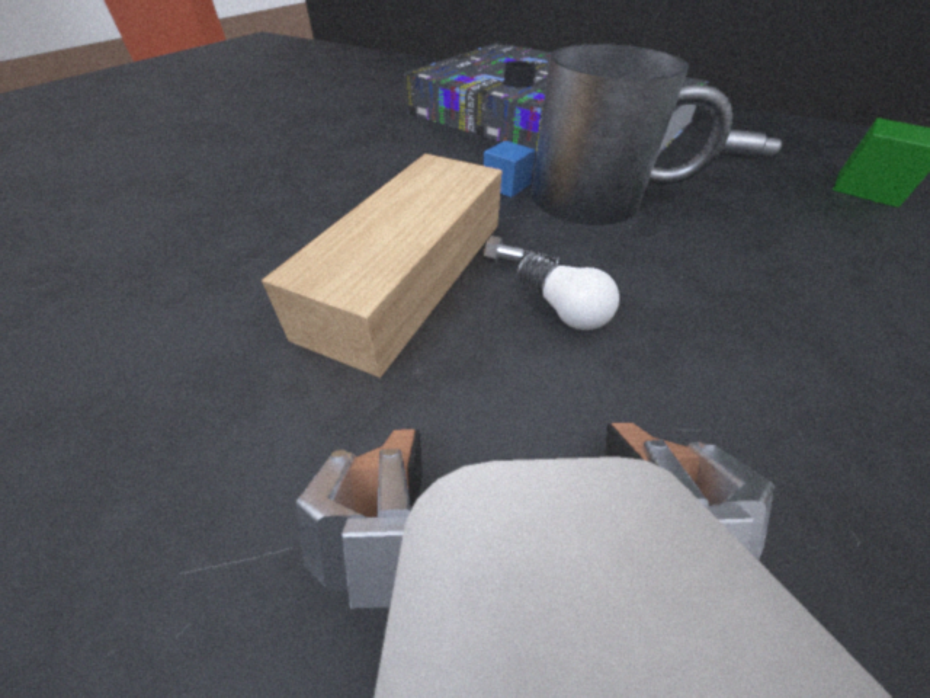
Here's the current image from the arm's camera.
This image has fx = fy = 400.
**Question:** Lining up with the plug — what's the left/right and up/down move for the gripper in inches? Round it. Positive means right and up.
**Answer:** [8, 6]

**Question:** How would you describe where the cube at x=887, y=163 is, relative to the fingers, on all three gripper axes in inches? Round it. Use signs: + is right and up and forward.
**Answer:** [11, 5, 6]

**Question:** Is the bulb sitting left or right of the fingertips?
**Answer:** right

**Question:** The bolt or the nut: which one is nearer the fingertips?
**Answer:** bolt

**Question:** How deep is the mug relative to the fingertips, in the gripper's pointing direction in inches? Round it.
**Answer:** 4

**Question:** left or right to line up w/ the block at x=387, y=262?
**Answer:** left

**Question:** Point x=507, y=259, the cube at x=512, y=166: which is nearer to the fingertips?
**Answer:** point x=507, y=259

